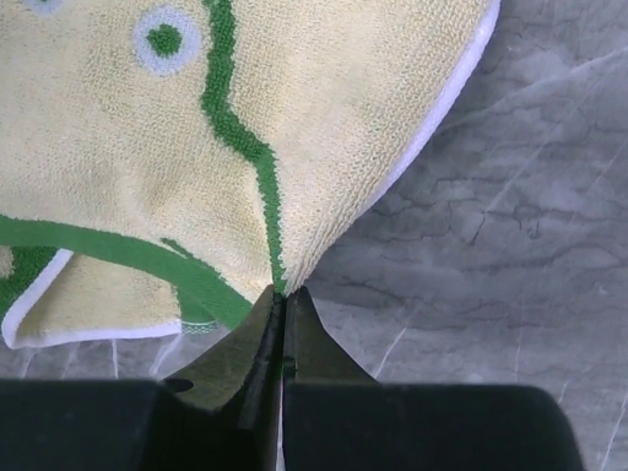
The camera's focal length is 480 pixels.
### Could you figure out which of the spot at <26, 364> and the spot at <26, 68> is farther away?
the spot at <26, 364>

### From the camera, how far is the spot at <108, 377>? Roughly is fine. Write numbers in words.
twenty-one centimetres

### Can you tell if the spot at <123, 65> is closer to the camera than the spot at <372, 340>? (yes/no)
yes

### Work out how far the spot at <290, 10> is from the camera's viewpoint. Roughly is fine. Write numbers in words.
fourteen centimetres

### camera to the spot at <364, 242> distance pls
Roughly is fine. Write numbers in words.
eighteen centimetres

